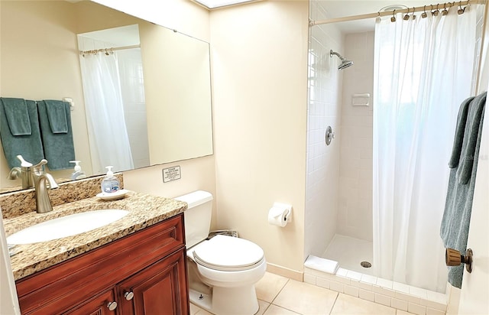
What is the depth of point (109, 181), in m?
1.502
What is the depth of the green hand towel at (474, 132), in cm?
107.3
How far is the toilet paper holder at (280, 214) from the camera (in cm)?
210.0
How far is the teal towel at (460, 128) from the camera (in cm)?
123.5
